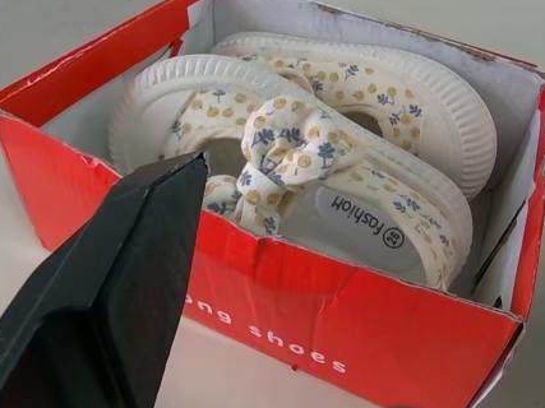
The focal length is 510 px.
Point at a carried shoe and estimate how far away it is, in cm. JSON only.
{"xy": [398, 221], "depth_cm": 18.4}
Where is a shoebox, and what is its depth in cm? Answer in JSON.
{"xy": [405, 344], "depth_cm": 14.8}
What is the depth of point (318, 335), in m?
0.163
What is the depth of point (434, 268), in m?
0.177
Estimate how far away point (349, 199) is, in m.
0.189
